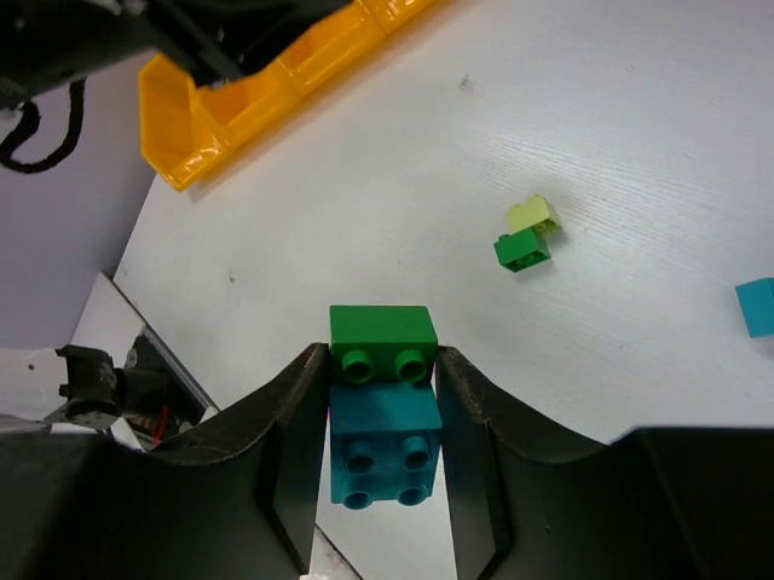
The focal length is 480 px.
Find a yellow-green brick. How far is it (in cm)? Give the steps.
Location: (536, 214)
Edge pixels: (509, 227), (554, 209)
Size in the image = √((554 − 509)² + (227 − 209)²) = 48 px
Actual size ≈ 3.5 cm
Depth = focal length × actual size / size in the image = 480 × 3.5 / 48 = 35.0 cm
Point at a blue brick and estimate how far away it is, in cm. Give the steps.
Location: (385, 423)
Edge pixels: (385, 383), (385, 499)
Size in the image = 499 − 383 = 116 px
Actual size ≈ 3.4 cm
Depth = focal length × actual size / size in the image = 480 × 3.4 / 116 = 14.1 cm
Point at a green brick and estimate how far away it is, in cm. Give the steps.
Location: (380, 343)
Edge pixels: (331, 344), (437, 344)
Size in the image = 437 − 331 = 106 px
Actual size ≈ 3.1 cm
Depth = focal length × actual size / size in the image = 480 × 3.1 / 106 = 14.0 cm
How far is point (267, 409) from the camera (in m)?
0.093
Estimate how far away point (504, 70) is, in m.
0.421
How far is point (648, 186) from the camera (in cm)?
33.9
